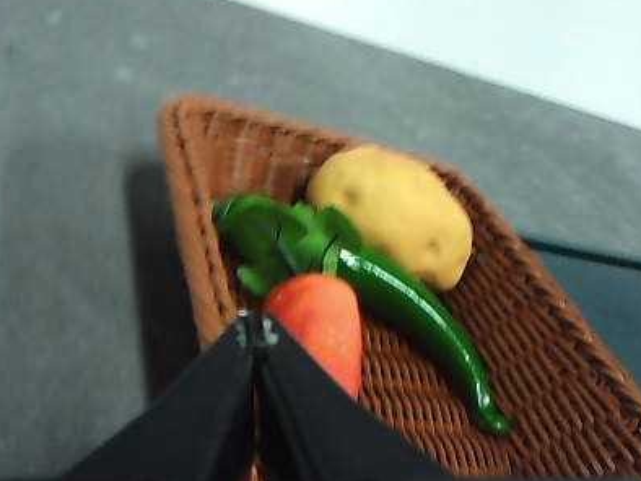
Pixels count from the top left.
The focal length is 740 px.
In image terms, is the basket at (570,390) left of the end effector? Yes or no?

No

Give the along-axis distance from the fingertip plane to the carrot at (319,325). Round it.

About 13 cm

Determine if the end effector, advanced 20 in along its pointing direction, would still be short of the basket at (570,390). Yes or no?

No

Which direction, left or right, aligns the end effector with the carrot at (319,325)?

Right

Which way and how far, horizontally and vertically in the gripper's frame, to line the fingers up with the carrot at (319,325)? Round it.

Right by 2 cm, down by 7 cm

